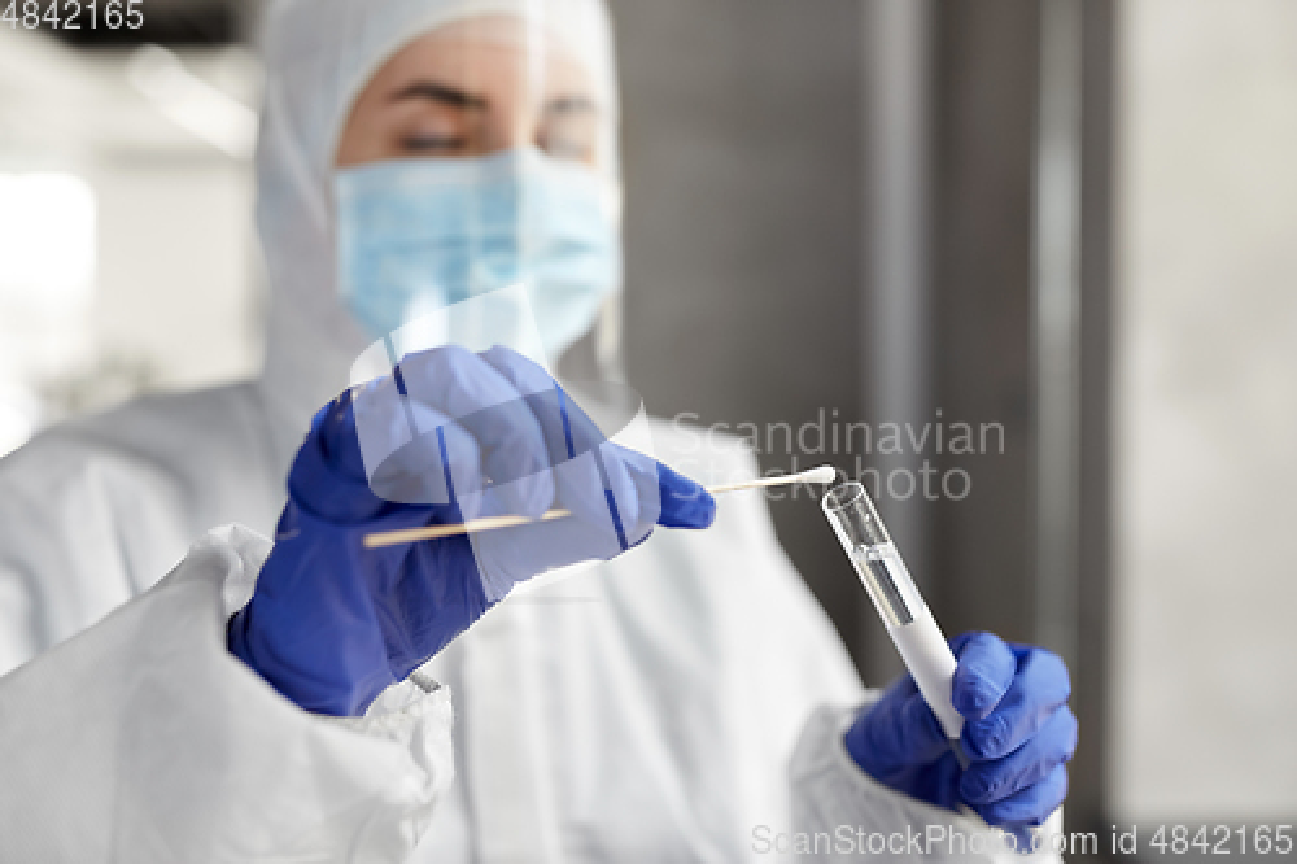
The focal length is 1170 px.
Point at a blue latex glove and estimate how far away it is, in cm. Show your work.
Position in the image: (437, 478)
Edges: (229, 644), (592, 426)
Apparent span = sqrt((592 - 229)**2 + (644 - 426)**2) = 423 px
Actual span ~ 13.0 cm
Depth = focal length * actual span / apparent span = 1170 * 13.0 / 423 = 36.0 cm
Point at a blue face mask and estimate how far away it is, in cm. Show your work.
Position in the image: (475, 242)
Edges: (338, 234), (621, 252)
Apparent span = sqrt((621 - 338)**2 + (252 - 234)**2) = 284 px
Actual span ~ 12.1 cm
Depth = focal length * actual span / apparent span = 1170 * 12.1 / 284 = 49.8 cm
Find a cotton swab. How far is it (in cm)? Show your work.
Position in the image: (561, 512)
Edges: (364, 543), (836, 470)
Apparent span = sqrt((836 - 364)**2 + (543 - 470)**2) = 478 px
Actual span ~ 14.6 cm
Depth = focal length * actual span / apparent span = 1170 * 14.6 / 478 = 35.7 cm
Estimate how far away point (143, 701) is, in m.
0.366
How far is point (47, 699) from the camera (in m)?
0.375
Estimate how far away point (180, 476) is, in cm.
56.1
